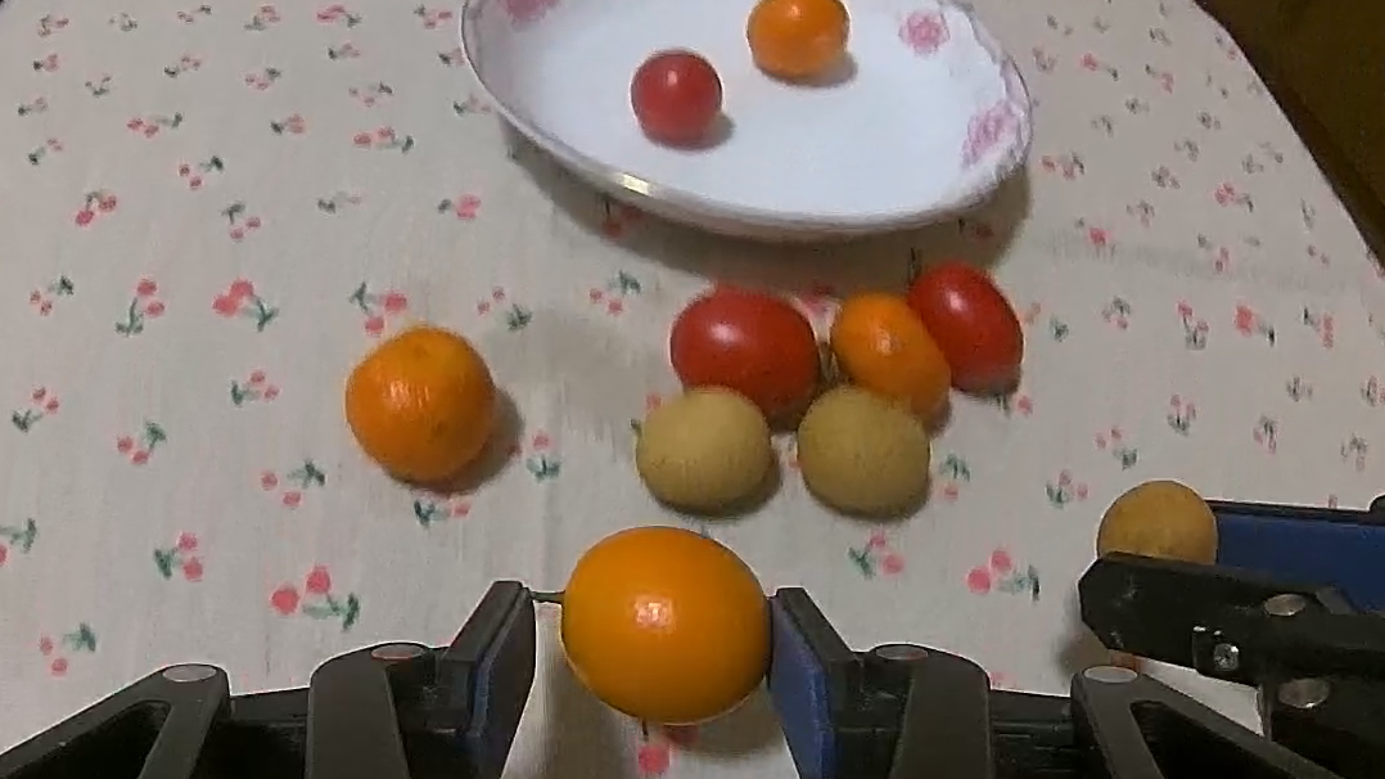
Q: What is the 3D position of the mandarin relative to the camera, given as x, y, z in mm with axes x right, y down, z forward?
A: (-52, 3, 205)
